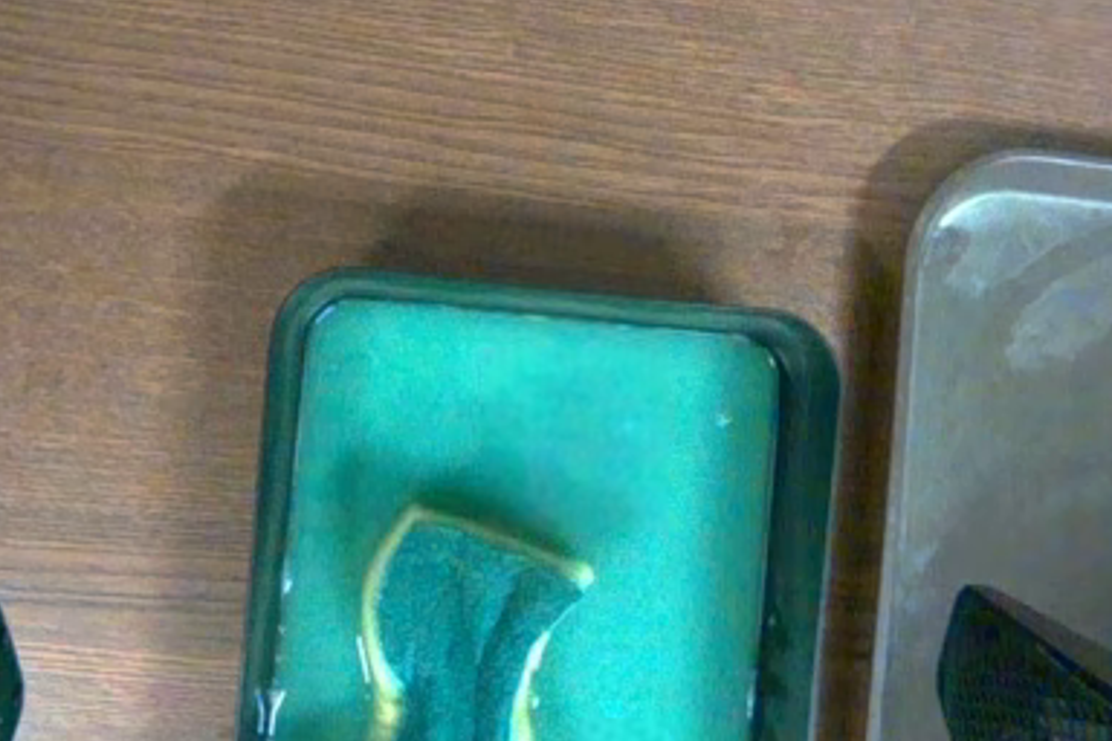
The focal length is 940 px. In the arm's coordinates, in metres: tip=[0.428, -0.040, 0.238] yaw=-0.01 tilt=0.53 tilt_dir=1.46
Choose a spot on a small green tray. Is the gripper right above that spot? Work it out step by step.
Small green tray: pixel (789, 591)
Spot straight below the gripper: (438, 459)
Gap right in the picture ≈ 0.124 m
Gap up in the picture ≈ -0.045 m
Picture right, in the arm's axes = (cos(yaw), sin(yaw)) = (cos(-0.01), sin(-0.01)) = (1.000, -0.010)
Picture up, in the arm's axes = (-sin(yaw), cos(yaw)) = (0.010, 1.000)
Move = gap right × picture right + gap up × picture up = 0.124 × (1.000, -0.010) + (-0.045) × (0.010, 1.000) = (0.124, -0.046) m
Goal = tip + move = (0.428, -0.040) + (0.124, -0.046) = (0.552, -0.086) m
Length of the move = √(0.124² + (-0.046)²) = 0.132 m
Lined up (within 0.02 m)? 0.132 ≥ 0.02, so no
